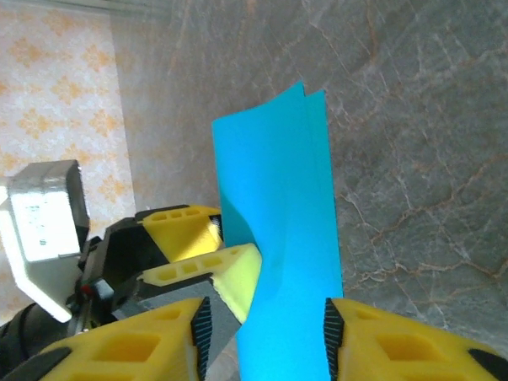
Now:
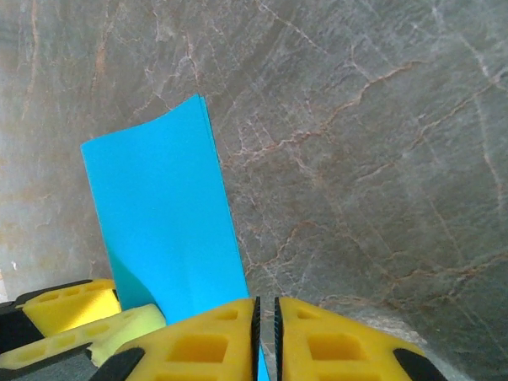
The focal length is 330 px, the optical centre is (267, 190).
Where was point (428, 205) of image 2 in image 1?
out of view
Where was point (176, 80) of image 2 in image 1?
[339, 3]
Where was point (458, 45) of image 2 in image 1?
out of view
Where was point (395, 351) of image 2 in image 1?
on the gripper
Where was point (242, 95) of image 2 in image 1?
[429, 4]
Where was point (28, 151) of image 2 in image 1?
[170, 104]
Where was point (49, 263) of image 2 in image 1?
hidden
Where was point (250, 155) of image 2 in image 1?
[430, 77]
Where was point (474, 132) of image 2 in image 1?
out of view
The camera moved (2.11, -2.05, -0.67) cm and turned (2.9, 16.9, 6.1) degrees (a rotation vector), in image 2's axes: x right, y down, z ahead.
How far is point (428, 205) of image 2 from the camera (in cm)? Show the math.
Match in image 1: out of view, so can't triangulate
Depth ≈ 8.3 cm
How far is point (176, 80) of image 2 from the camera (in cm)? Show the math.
Match in image 1: (339, 3)
Lens distortion: small
With the camera's turn undone = (339, 3) rotated by (-2.9, -16.9, -6.1) degrees = (221, 25)
Disparity in y = 25 - 80 = -55 px
Pixels from centre = 25 - 190 = -165 px
Depth = (focal length · move down - pixels from centre · move ahead) / disparity = (330 · (-2.05) - (-165) · (-0.67)) / (-55) = (-676.5 - 110.55) / (-55) = -787.05 / (-55) = 14.3 cm
